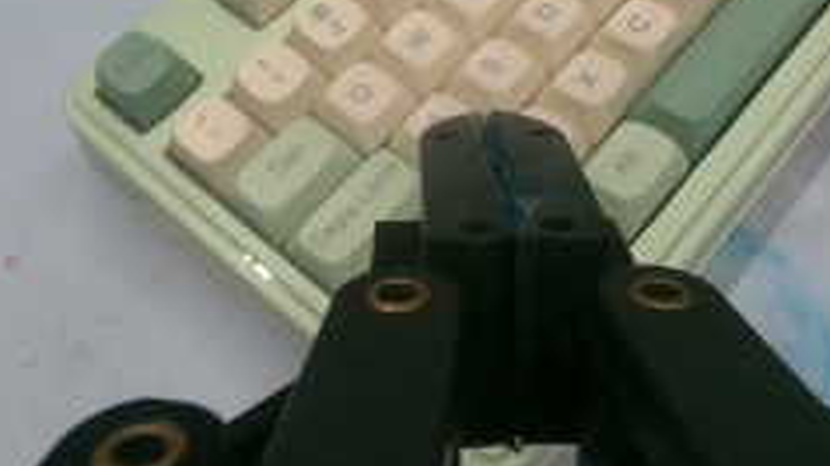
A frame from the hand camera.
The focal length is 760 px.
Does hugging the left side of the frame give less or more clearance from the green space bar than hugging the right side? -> More
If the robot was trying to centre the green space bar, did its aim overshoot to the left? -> Yes
